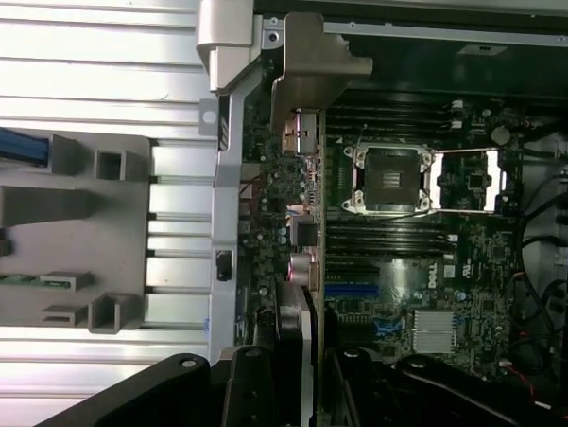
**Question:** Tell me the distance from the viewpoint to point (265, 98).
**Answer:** 38 centimeters

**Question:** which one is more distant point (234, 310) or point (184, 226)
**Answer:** point (184, 226)

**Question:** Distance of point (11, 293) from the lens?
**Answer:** 39 centimeters

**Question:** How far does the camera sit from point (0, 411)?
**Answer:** 39 centimeters

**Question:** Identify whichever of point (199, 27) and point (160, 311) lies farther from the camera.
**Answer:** point (160, 311)

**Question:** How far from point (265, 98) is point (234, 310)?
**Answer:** 23 centimeters

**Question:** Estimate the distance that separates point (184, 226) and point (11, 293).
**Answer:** 20 centimeters

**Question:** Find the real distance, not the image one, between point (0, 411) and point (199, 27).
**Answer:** 45 centimeters

